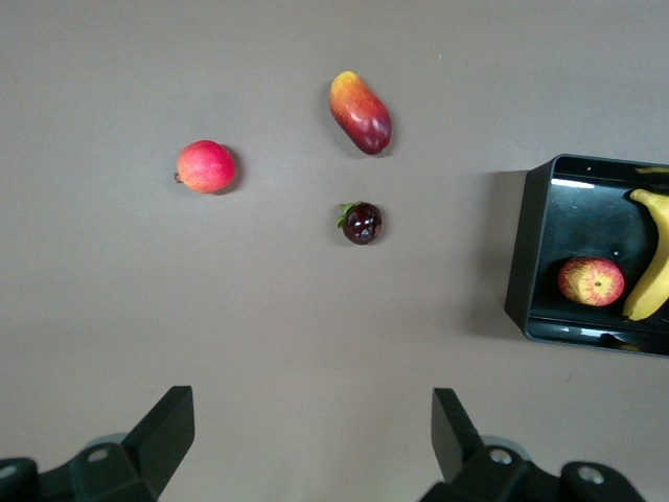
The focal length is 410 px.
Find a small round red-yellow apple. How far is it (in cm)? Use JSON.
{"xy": [591, 281], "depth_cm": 54.7}
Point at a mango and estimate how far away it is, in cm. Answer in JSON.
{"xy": [361, 114], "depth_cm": 54.9}
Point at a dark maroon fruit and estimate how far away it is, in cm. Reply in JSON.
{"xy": [359, 220], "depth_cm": 57.2}
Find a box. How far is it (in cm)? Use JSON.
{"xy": [579, 211], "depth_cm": 60.3}
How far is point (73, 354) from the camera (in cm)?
67.8
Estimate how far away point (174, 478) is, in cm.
69.4
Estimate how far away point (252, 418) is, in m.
0.672
